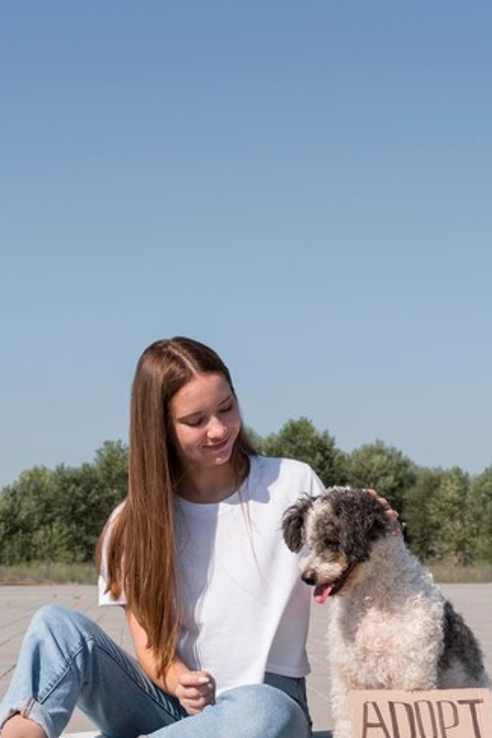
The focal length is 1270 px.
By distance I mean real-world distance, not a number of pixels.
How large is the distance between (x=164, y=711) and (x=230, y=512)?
0.73 meters

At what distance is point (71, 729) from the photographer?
19.4 feet

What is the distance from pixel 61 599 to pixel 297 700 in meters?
15.0

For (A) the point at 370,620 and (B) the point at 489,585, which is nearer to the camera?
(A) the point at 370,620

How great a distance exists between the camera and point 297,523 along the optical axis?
171 inches

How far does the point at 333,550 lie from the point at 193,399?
70cm

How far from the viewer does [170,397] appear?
14.4 feet

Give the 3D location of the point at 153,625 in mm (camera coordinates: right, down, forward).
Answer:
(-317, 878, 4346)

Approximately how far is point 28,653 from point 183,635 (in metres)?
0.64

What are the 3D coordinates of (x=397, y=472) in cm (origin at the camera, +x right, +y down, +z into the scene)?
(695, 473, 5805)

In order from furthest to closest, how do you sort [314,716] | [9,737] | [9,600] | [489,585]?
[489,585]
[9,600]
[314,716]
[9,737]

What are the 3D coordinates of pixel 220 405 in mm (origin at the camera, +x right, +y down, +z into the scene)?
(-89, 126, 4375)

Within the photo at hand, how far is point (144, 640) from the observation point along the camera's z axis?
4.38 metres

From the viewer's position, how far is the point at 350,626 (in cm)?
448

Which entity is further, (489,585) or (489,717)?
(489,585)

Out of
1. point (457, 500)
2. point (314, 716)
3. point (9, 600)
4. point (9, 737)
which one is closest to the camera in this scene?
point (9, 737)

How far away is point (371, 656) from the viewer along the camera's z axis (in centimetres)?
443

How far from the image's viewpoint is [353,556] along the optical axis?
426cm

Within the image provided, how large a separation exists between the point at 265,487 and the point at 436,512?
2226 inches

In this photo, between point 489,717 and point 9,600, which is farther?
point 9,600

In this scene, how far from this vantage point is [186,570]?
4.49 metres

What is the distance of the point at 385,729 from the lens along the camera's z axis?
4271mm

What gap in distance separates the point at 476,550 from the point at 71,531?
18663 millimetres
